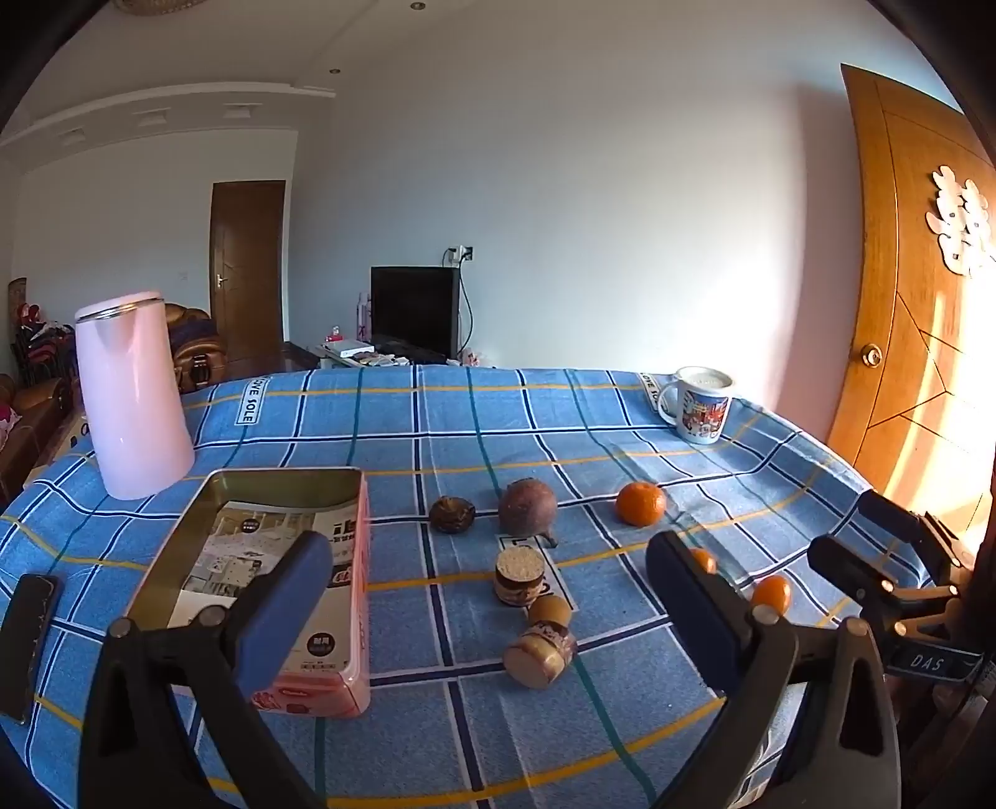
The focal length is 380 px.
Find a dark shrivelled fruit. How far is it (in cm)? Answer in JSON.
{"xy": [452, 514], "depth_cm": 30.9}
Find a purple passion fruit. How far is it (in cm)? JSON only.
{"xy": [526, 506], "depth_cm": 29.4}
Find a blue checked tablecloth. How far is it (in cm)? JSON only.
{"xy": [498, 430], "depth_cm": 49.6}
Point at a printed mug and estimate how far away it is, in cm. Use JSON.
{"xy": [701, 403], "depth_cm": 48.4}
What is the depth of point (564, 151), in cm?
123.8
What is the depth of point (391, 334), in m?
2.084
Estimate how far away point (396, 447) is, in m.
0.441
